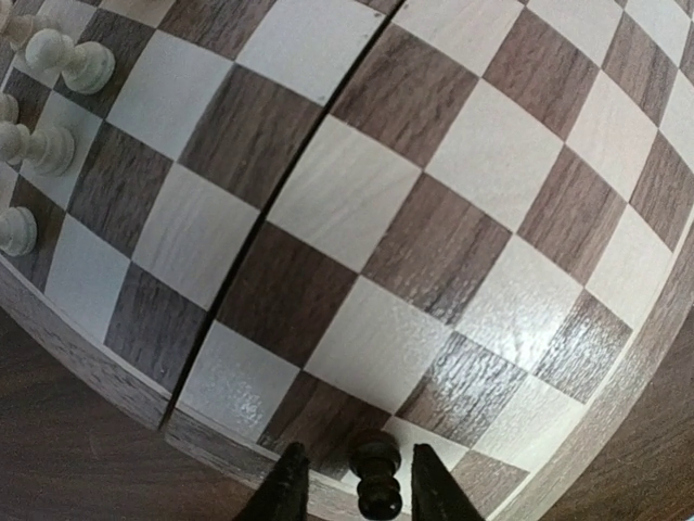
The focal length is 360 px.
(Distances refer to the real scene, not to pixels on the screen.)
The segment joining the spot at (460,186) and the spot at (257,216) has a length of 52 millimeters.
Along the camera's viewing axis, the spot at (631,487) is 142 millimeters out.
Straight-line distance, the spot at (463,16) to the spot at (631,487): 239 millimeters.
From the lens, the spot at (484,394) is about 100 millimeters away.
The camera is separated from the spot at (257,216) by 89 millimeters.
Seen from the camera, the spot at (460,186) lies at a depth of 89 millimeters.
